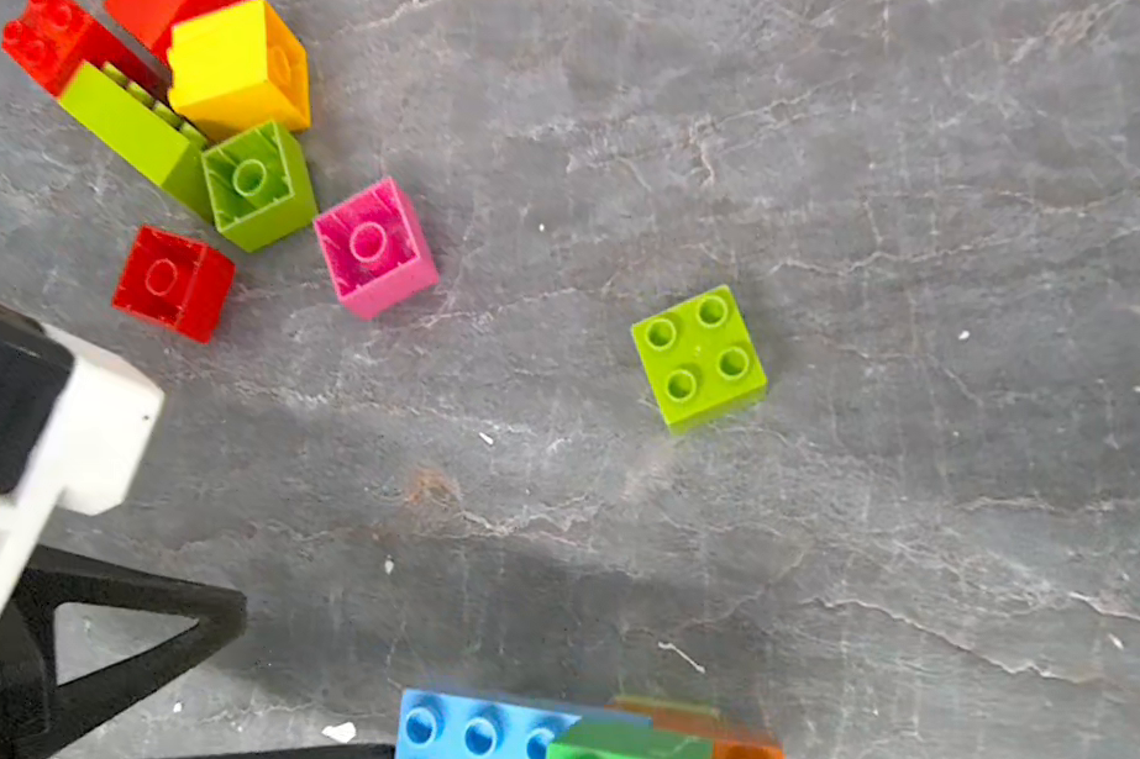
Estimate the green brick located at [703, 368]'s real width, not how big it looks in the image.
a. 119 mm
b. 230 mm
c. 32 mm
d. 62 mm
c.
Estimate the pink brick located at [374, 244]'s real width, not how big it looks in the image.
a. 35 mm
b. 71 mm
a.
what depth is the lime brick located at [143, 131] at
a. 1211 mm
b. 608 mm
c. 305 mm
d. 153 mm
c.
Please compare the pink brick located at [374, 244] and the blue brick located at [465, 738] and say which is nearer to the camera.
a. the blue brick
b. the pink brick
a.
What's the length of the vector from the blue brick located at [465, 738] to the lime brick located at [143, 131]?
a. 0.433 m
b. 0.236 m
b.
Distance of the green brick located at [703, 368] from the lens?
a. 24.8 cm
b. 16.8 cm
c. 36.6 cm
a.
